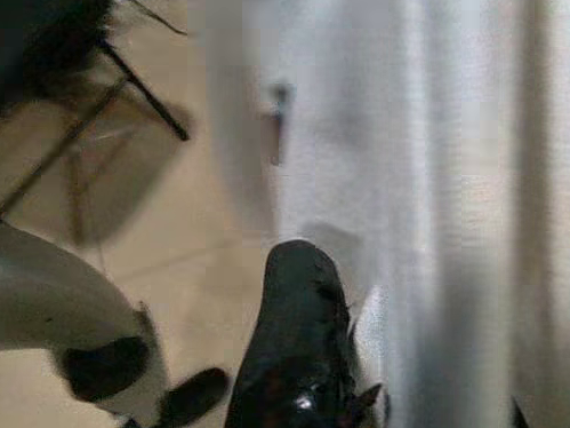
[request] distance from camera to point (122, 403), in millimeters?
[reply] 526 millimeters or so.
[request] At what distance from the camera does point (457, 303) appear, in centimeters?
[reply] 7.1 centimeters.
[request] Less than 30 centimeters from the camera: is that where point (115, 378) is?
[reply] No
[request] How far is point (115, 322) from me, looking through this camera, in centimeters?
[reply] Point (115, 322) sits about 47.9 centimeters away.
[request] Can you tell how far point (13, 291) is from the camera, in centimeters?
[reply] 36.7 centimeters, roughly.
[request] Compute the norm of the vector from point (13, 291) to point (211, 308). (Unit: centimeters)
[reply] Roughly 53.0 centimeters in a straight line.
